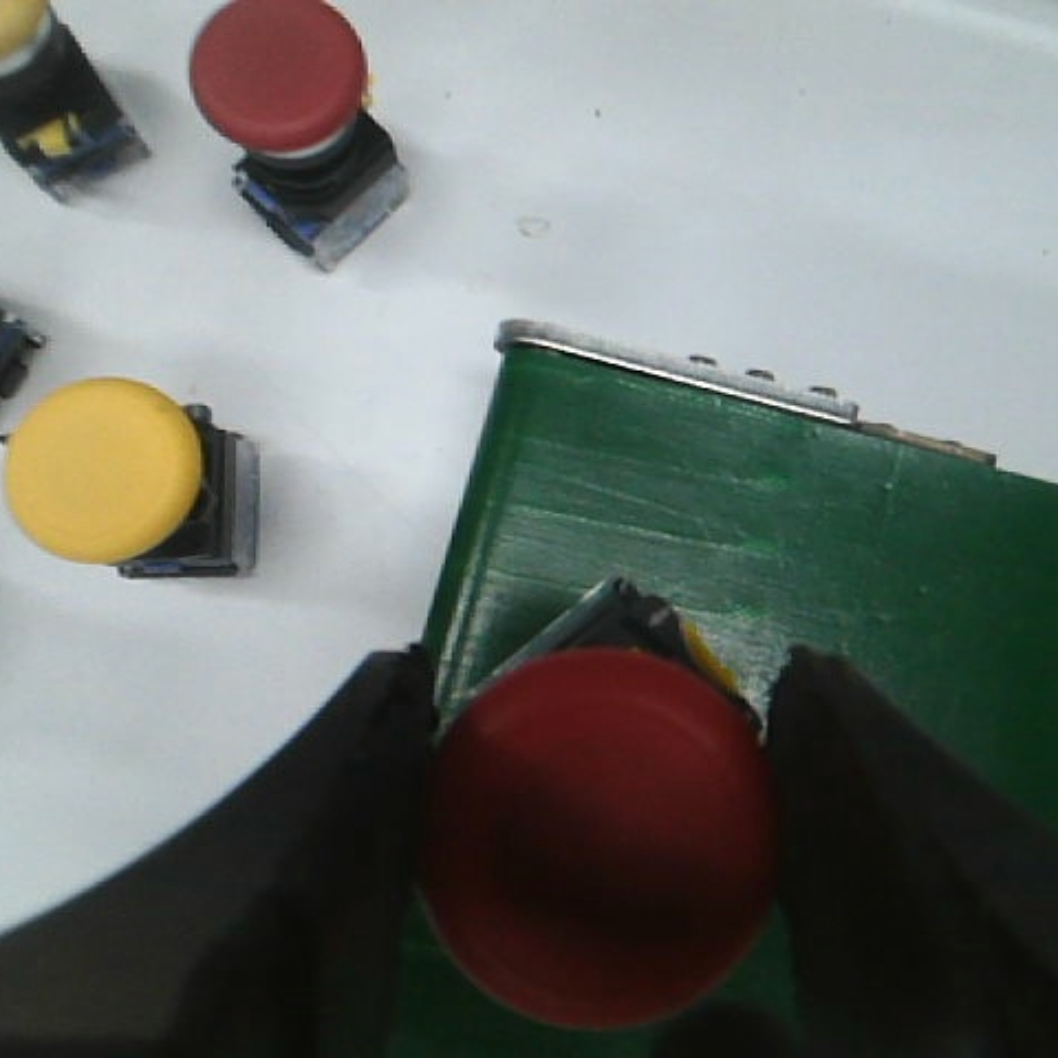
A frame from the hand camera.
Grasp planning: width of the yellow button seen at [104, 463]?
Options: 2.6 inches | 4.6 inches | 0.8 inches | 1.5 inches
Answer: 1.5 inches
At what distance from the camera does the red button seen at [598, 869] appear?
Options: 3.0 inches | 4.4 inches
Answer: 4.4 inches
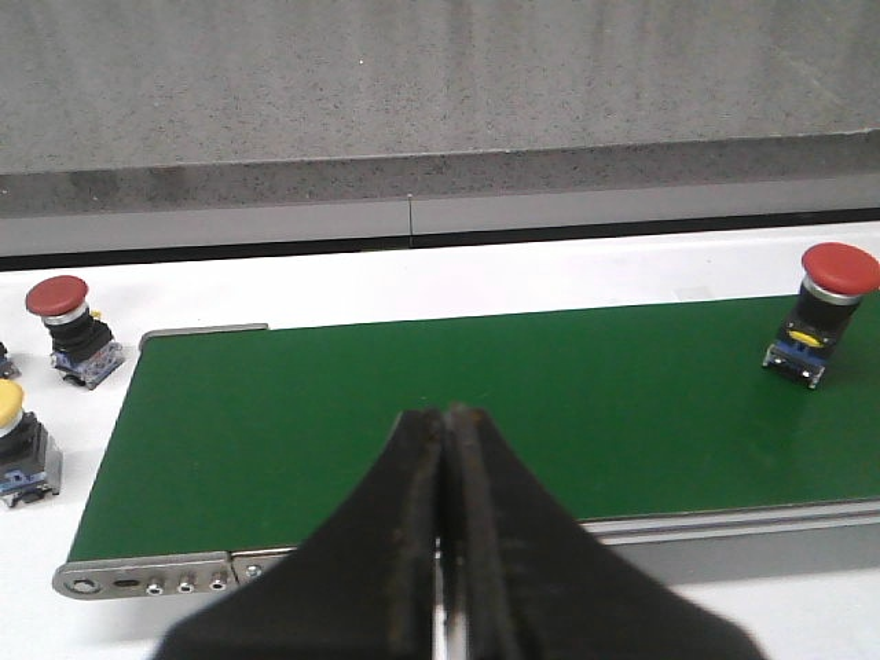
Grasp planning: width of the red button cap seen at [57, 296]?
Options: 1.5 inches | 0.9 inches
Answer: 1.5 inches
At what distance from the camera does the yellow button seen at [10, 391] appear?
Options: 15.0 inches | 7.8 inches | 4.1 inches
Answer: 15.0 inches
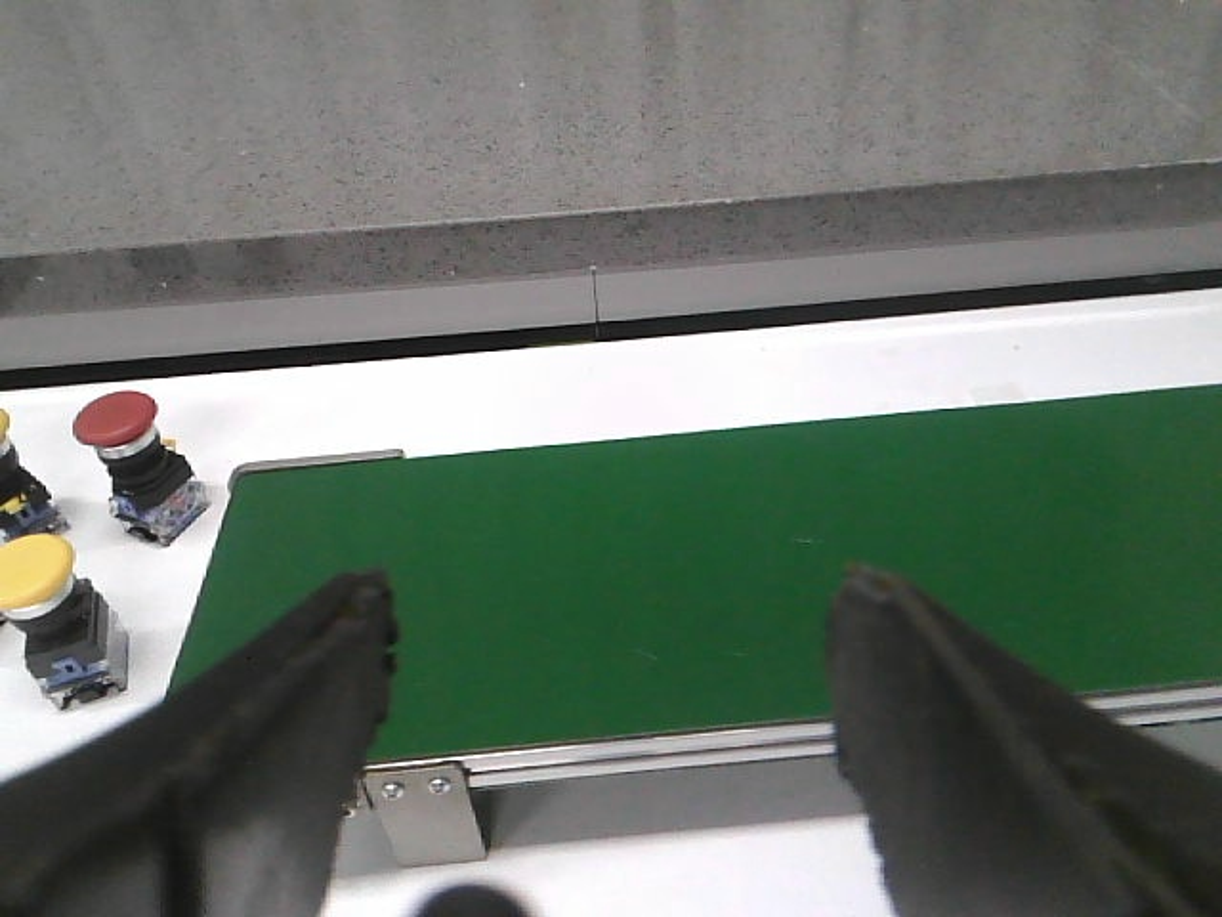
Grasp planning: width of the red button seen at [117, 419]?
Options: 1.5 inches | 9.2 inches | 5.0 inches | 2.7 inches
Answer: 1.5 inches
At what distance from the camera does the yellow button seen at [35, 562] appear?
Options: 2.6 inches | 4.7 inches | 8.5 inches | 15.2 inches
Answer: 15.2 inches
